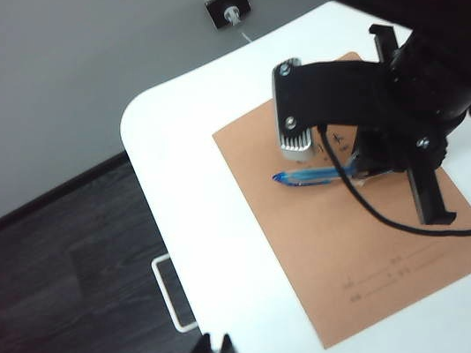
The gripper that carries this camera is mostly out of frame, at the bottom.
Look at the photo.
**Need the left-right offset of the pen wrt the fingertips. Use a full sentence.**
The arm's lateral step to align the jaws with the pen is 2.7 in to the right.

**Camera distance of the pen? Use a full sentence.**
Measured from the camera, the pen is 14.9 in away.

